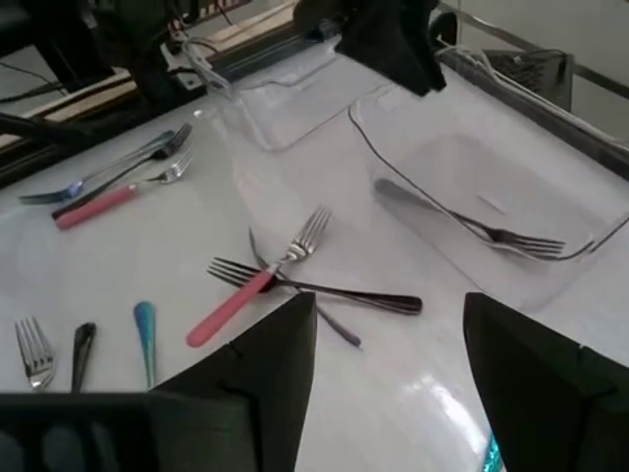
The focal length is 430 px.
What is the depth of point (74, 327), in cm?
43.8
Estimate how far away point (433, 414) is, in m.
0.344
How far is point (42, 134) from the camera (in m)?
0.575
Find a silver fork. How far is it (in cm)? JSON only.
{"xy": [304, 243], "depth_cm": 46.4}
